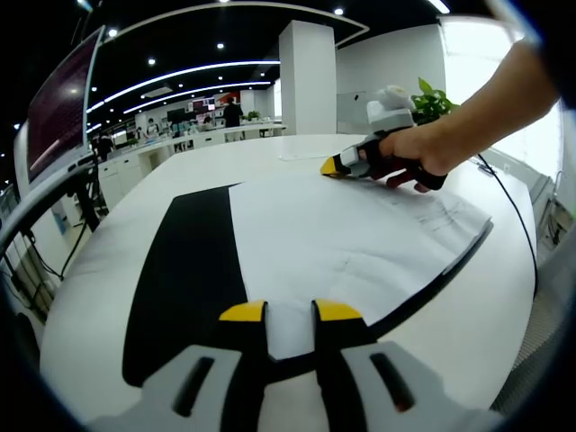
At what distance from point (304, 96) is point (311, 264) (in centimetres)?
287.3

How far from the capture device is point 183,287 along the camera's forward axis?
133mm

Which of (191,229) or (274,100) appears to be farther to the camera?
(274,100)

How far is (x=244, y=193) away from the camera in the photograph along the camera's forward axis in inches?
11.64

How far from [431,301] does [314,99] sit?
298.2 cm

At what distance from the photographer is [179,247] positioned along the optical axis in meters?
0.179

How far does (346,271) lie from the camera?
0.463 ft

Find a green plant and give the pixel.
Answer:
(432, 90)

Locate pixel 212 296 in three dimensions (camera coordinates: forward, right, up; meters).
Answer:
(0.127, -0.059, -0.062)

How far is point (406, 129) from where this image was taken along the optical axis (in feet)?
0.644

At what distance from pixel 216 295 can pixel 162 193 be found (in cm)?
31.0

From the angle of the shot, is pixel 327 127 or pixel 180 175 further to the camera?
pixel 327 127

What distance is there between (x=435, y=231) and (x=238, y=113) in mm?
4663

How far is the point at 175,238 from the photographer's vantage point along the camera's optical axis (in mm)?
193

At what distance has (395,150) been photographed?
8.36 inches

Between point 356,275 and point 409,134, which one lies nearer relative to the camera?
point 356,275

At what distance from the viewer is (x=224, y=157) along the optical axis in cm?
57.8

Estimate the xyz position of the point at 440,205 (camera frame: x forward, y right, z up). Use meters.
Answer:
(0.216, 0.224, 0.015)
